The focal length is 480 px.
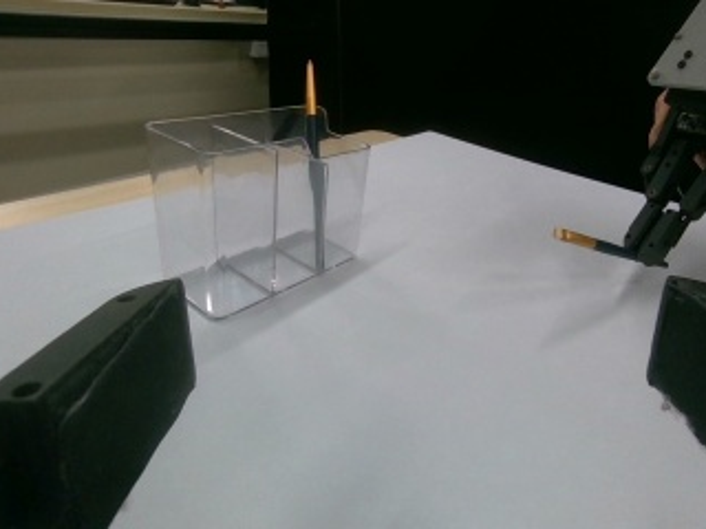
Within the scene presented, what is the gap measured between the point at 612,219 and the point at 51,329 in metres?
0.490

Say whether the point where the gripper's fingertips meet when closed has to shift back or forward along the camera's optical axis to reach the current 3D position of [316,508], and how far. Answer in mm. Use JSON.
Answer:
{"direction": "forward", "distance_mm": 72}

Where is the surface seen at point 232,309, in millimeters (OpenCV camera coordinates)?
(-69, 26, 282)

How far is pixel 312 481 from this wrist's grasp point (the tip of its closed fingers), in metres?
0.119

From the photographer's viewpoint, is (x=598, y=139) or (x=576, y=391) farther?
(x=598, y=139)

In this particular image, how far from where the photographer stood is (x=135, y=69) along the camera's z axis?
1.499m

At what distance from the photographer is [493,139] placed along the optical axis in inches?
53.28

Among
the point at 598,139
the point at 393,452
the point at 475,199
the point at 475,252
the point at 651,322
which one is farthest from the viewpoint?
the point at 598,139

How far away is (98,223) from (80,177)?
52.05 inches

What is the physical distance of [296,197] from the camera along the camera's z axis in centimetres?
28.2

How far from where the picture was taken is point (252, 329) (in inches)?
10.91

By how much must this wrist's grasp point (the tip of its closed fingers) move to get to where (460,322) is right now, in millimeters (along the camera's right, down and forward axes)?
(54, 30, 189)

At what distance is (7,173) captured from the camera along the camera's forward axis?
1.342 meters

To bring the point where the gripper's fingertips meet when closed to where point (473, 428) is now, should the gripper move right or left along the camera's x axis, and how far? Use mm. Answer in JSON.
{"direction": "right", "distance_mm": 43}

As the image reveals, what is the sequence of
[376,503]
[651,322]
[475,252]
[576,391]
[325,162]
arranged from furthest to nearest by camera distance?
1. [475,252]
2. [651,322]
3. [325,162]
4. [576,391]
5. [376,503]

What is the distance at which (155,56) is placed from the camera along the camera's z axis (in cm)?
153.1

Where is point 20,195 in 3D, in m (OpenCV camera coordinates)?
(-0.939, -0.197, 1.390)

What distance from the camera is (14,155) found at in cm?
133.8

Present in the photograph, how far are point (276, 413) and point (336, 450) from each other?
1.36 inches

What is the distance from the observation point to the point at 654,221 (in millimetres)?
336

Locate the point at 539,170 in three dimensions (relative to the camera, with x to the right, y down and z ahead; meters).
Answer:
(0.241, -0.121, 0.607)

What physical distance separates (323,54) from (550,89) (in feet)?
2.328

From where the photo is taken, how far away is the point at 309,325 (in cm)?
28.5

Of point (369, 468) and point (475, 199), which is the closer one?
point (369, 468)

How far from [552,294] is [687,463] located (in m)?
0.145

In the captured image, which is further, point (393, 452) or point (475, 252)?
point (475, 252)

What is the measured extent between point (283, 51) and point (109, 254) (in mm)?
1253
